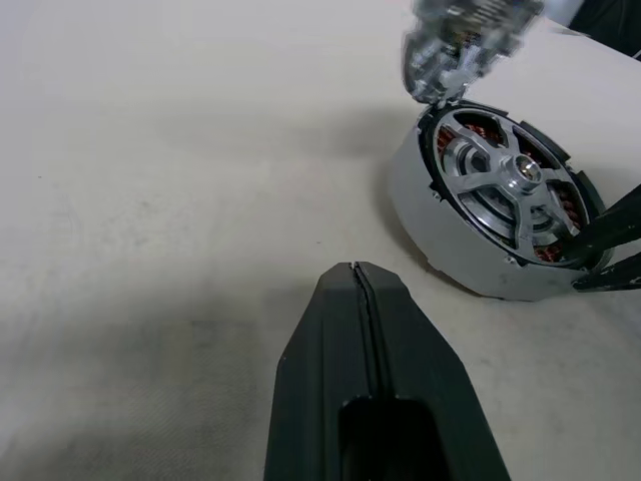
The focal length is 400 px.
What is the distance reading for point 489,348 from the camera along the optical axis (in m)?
0.133

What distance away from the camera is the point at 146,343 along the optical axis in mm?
107

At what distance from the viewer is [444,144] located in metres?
0.158

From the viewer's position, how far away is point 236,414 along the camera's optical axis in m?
0.099

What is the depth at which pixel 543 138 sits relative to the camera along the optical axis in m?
0.185

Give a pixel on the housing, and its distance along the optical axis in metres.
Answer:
(421, 210), 0.144 metres

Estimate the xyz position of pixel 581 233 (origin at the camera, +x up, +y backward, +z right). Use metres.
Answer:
(0.003, -0.145, 0.097)

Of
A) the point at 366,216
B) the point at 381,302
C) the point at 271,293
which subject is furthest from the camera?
the point at 366,216

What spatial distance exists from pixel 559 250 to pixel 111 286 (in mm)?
157

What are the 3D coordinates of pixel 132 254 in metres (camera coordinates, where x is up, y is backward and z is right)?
(-0.004, -0.127, -0.061)

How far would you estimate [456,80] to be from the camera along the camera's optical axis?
0.152 meters

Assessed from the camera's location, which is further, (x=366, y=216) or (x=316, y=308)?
(x=366, y=216)

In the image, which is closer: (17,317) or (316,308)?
(316,308)

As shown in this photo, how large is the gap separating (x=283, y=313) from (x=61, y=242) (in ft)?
0.244

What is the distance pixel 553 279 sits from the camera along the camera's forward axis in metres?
0.140

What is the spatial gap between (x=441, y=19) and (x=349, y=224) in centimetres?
8.0

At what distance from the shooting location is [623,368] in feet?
0.466

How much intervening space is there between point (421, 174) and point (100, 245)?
0.113 meters
